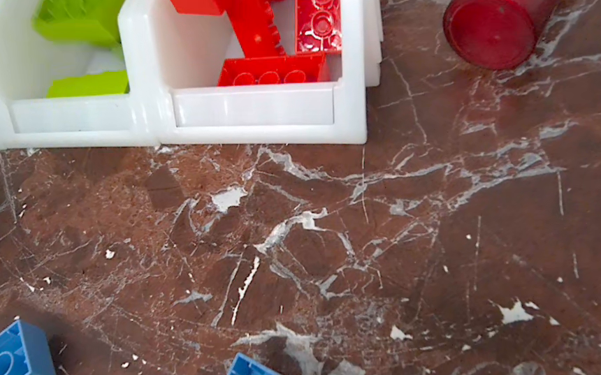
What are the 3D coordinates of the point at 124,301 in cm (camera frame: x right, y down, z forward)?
(-9.8, 5.9, 25.8)

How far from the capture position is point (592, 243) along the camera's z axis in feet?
0.696

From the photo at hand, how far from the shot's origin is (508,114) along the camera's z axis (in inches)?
9.98

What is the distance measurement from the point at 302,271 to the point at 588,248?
129 millimetres

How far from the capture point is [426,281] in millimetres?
222

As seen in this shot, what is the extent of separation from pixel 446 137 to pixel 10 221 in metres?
0.284

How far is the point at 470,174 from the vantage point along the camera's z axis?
0.795 ft

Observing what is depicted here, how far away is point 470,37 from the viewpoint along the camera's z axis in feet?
0.838

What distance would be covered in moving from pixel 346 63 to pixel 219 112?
2.91 inches

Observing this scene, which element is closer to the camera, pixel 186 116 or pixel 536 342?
pixel 536 342

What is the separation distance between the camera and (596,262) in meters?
0.208

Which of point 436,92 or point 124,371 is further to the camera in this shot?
point 436,92

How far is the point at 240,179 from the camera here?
0.278 metres

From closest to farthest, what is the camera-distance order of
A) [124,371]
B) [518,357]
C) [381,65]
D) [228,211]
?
1. [518,357]
2. [124,371]
3. [228,211]
4. [381,65]

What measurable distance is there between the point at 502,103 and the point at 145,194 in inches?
8.37

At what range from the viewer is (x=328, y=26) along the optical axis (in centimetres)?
27.2

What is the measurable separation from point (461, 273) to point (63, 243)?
23.3cm

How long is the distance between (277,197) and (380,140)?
65 millimetres

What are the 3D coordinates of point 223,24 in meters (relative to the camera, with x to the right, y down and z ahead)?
(-0.053, -0.104, 0.321)

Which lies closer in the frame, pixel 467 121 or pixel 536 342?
pixel 536 342

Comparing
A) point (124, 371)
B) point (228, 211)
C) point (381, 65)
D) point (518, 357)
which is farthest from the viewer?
point (381, 65)

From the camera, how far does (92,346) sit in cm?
25.0

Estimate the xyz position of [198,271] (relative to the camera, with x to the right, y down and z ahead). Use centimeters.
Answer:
(-5.7, 4.3, 25.6)
